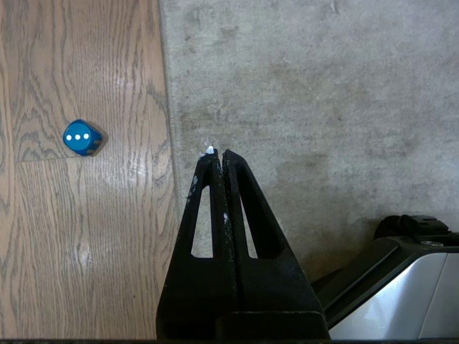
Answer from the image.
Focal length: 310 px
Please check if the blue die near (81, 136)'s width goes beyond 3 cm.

yes

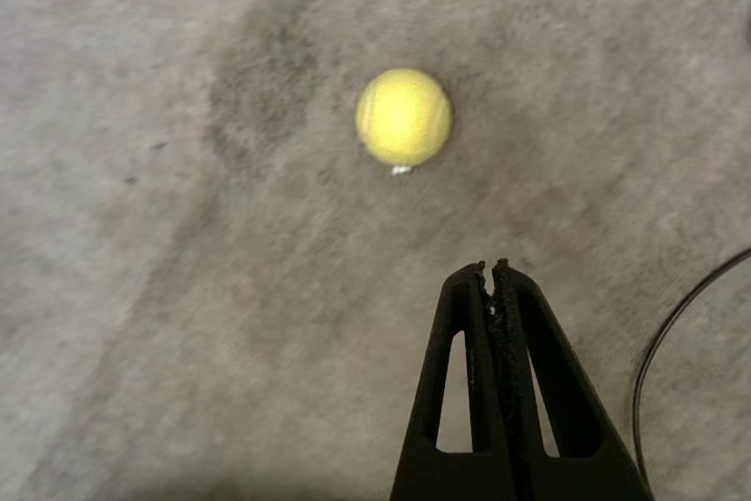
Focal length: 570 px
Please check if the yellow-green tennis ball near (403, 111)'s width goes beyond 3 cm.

yes

